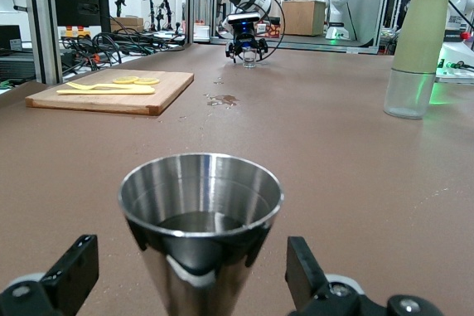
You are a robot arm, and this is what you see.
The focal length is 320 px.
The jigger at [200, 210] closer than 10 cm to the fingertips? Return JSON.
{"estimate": true}
